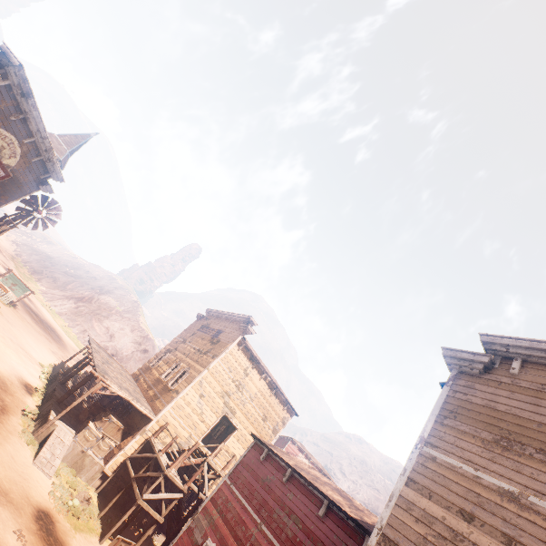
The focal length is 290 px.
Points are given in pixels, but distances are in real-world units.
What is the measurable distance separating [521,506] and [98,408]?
69.1 ft

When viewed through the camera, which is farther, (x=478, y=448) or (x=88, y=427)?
(x=88, y=427)

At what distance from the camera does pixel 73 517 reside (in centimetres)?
1225

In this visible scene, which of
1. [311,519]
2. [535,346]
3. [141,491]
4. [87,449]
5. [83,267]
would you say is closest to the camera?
[535,346]

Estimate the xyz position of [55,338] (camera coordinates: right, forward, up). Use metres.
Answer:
(-27.48, 37.15, -8.36)

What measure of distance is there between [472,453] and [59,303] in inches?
2577

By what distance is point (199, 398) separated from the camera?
61.5ft

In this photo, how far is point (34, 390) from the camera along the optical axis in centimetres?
1872

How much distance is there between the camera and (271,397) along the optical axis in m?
21.7

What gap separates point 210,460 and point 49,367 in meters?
17.3

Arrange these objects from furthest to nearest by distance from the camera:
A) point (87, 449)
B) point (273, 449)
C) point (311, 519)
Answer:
point (87, 449)
point (273, 449)
point (311, 519)

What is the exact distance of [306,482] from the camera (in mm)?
11202

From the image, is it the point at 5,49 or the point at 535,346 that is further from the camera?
the point at 5,49

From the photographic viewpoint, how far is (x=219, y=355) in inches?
772

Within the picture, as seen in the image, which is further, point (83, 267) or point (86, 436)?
point (83, 267)

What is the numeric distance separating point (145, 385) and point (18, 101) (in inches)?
730

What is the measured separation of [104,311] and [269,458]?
57.6 meters

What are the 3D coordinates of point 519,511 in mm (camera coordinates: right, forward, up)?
(4653, 5441, -4527)

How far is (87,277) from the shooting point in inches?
2838

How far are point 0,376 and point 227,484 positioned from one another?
13.8m

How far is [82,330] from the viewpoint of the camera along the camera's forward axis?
174 feet

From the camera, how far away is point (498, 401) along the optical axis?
23.8ft

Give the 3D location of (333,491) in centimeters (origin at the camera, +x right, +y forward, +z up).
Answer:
(233, 1127, -848)
